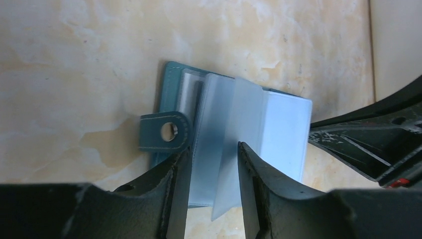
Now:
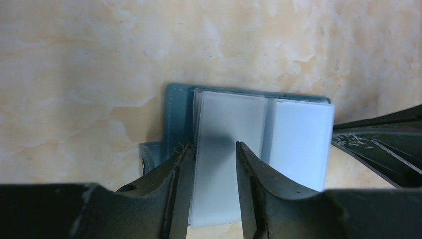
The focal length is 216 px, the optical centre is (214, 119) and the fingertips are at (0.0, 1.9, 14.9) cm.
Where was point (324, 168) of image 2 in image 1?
[303, 162]
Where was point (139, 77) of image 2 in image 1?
[110, 99]
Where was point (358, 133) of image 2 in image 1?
[329, 130]
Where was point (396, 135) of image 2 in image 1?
[361, 130]
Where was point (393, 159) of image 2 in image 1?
[359, 151]
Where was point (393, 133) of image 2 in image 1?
[358, 128]
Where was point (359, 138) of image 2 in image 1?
[330, 135]
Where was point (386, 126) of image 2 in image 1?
[352, 123]
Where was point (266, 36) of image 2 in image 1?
[235, 46]
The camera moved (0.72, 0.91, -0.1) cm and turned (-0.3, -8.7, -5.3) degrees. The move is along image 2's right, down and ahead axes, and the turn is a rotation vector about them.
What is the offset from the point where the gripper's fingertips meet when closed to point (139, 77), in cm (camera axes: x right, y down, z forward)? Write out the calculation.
Same point in image 1: (110, 99)
Lens distortion: small
Corrected for the turn = (110, 99) rotated by (0.3, 8.7, 5.3) degrees = (150, 92)
Parallax in y = 92 − 77 = 15 px
Pixels from centre = 92 − 119 = -27 px
Depth = (focal length × move down − pixels from centre × move ahead) / parallax = (216 × 0.91 − (-27) × (-0.1)) / 15 = (196.56 − 2.7) / 15 = 193.86 / 15 = 12.9 cm
Right of the camera = (x − centre x) × depth / focal length = (139 − 214) × 12.9 / 216 = -4.5 cm
Down from the camera = (y − centre y) × depth / focal length = (77 − 119) × 12.9 / 216 = -2.5 cm
Offset = (right, down, depth) − fingertips = (-4.5, -2.5, 12.9) − (0.0, 1.9, 14.9) = (-4.5, -4.4, -2.0) cm
Would the fingertips close on that exact spot? no
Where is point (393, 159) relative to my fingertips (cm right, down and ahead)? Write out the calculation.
Same point in image 1: (359, 151)
Lens distortion: small, but the point shifts too little to triangulate reliably
Estimated depth ≈ 18.2 cm
Right of the camera ≈ 15.4 cm
Down from the camera ≈ 3.4 cm
Offset = (right, down, depth) − fingertips = (15.4, 3.4, 18.2) − (0.0, 1.9, 14.9) = (15.4, 1.5, 3.3) cm
Would the fingertips close on that exact spot? no
